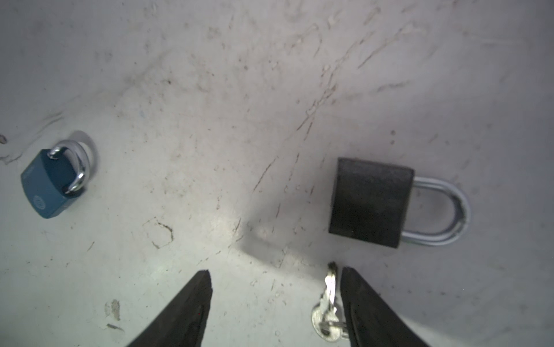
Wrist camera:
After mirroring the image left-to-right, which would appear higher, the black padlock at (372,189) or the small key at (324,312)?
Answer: the black padlock
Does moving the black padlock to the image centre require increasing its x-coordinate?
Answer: no
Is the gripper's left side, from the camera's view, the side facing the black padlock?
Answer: no
